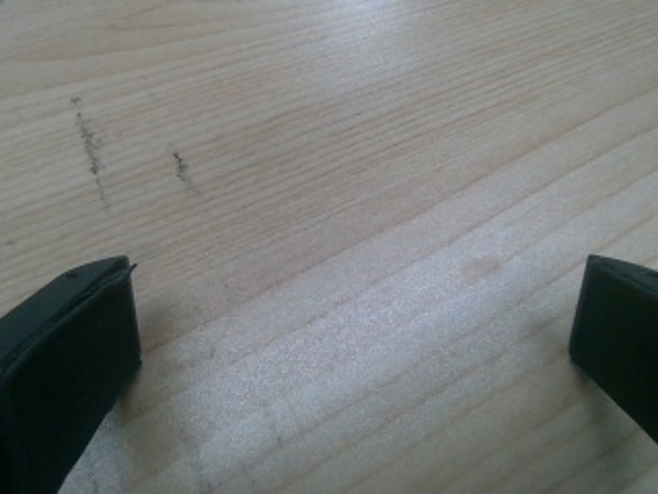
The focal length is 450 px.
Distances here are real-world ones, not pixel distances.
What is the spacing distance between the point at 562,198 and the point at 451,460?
2.77 inches

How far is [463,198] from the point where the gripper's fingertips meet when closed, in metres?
0.036

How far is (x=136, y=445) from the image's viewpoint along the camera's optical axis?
0.087 metres

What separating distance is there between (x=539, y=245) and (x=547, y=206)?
0.039 ft

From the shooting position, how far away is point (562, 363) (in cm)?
9.7

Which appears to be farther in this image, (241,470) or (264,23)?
(264,23)

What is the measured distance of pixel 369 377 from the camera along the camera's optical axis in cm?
9.4

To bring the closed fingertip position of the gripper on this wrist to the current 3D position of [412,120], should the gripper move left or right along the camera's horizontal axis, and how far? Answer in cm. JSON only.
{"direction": "right", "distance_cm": 1.9}

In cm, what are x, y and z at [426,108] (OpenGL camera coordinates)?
(2.8, 3.9, -12.8)

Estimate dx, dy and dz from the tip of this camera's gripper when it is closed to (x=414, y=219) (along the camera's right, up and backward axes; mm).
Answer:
(17, 14, 2)

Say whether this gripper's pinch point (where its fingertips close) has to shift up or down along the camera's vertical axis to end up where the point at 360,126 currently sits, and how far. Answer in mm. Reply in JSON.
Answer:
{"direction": "up", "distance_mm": 41}

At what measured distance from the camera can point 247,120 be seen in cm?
12.4

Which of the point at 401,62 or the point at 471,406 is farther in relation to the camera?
the point at 401,62

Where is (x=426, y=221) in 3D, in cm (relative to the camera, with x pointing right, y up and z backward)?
(2.4, 0.6, -11.2)

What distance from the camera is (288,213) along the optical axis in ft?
0.365

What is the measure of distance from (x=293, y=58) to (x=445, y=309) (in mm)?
87

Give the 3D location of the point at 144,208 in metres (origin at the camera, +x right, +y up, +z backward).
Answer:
(-0.046, 0.010, -0.110)

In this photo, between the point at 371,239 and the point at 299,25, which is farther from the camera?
the point at 299,25

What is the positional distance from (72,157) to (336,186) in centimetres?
7.1

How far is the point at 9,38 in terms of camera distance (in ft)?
0.445

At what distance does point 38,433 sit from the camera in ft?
0.192

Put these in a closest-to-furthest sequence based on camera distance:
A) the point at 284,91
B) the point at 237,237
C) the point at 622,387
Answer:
the point at 622,387
the point at 237,237
the point at 284,91

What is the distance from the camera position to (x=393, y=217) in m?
0.112

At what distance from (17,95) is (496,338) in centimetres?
14.5

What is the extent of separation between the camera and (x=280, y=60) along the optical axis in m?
0.135

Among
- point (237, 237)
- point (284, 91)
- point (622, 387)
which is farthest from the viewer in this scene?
point (284, 91)

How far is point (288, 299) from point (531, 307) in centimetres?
5.5
